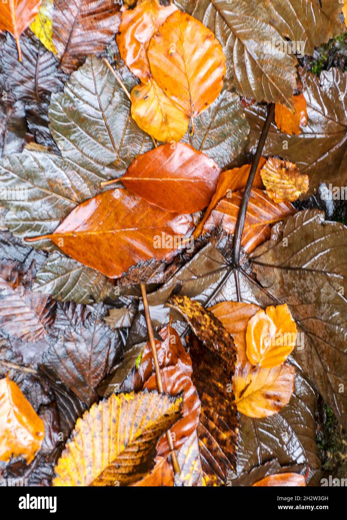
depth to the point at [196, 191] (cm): 26.3
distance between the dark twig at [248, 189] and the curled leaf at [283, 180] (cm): 2.0
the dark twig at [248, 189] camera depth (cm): 26.1
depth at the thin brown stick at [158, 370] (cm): 26.8
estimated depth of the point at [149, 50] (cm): 25.3
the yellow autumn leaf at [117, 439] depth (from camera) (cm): 26.4
